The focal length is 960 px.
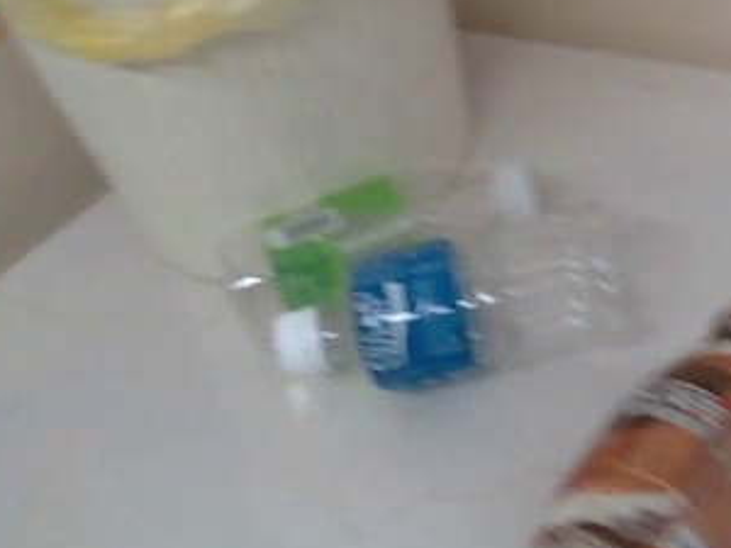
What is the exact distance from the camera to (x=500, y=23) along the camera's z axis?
0.69 m

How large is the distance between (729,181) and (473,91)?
0.20 meters

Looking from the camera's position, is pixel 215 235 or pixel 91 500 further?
pixel 215 235

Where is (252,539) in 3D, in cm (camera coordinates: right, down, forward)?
(-4.8, 11.2, 41.9)

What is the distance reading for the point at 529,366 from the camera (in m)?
0.44

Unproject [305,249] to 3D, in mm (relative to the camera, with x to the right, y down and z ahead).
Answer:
(-29, -12, 465)

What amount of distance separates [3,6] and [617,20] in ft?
1.25

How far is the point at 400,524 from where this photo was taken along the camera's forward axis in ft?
1.32

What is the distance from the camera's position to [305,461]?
442 mm

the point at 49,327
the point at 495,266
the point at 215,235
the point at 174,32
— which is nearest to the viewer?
the point at 174,32

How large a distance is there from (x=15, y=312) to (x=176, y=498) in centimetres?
21.3

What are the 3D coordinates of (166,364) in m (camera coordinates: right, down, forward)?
(-0.106, 0.047, 0.521)

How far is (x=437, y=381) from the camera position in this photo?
1.487ft

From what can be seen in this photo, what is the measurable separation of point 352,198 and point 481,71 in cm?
21.0

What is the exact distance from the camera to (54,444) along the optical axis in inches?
19.69

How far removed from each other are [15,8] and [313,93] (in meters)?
0.14

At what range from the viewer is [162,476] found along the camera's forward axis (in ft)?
1.52

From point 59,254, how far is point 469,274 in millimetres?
321

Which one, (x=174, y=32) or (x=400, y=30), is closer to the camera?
(x=174, y=32)

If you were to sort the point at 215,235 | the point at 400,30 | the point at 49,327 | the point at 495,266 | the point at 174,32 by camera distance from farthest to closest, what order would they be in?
1. the point at 49,327
2. the point at 215,235
3. the point at 400,30
4. the point at 495,266
5. the point at 174,32

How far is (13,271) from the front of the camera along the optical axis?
63.3 centimetres

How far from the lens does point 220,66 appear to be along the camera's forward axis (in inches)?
17.13

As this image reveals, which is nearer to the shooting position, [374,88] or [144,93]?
[144,93]
